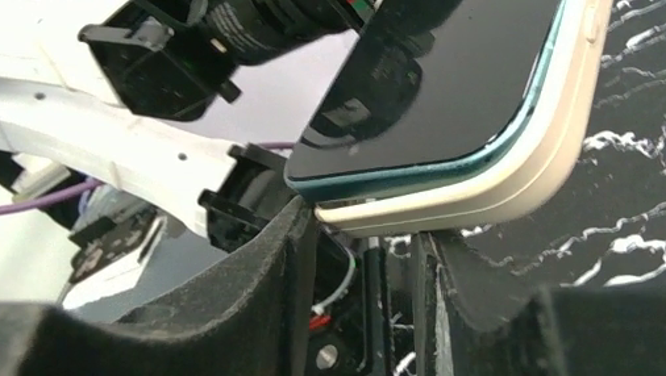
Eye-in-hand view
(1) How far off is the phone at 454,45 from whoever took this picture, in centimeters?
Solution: Close to 12.1 cm.
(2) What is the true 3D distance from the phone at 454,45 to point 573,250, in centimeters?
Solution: Straight line: 30.7 cm.
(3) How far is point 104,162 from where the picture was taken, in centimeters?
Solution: It's roughly 44.8 cm from the lens.
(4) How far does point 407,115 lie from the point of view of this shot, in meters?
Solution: Estimated at 0.120 m.
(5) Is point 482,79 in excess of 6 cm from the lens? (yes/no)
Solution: Yes
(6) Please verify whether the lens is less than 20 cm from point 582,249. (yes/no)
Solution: No
